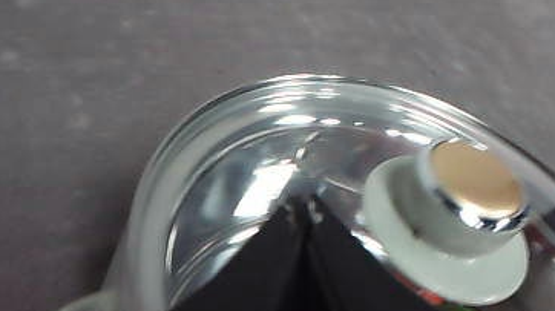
Packing a shelf left to right in the order shown in the photo, does the knob @ (457, 215) go in before or after the lid @ (259, 170)?
Answer: After.
Mirror this picture across its vertical midline: is the knob @ (457, 215) now right or left of centre?
Answer: Left.
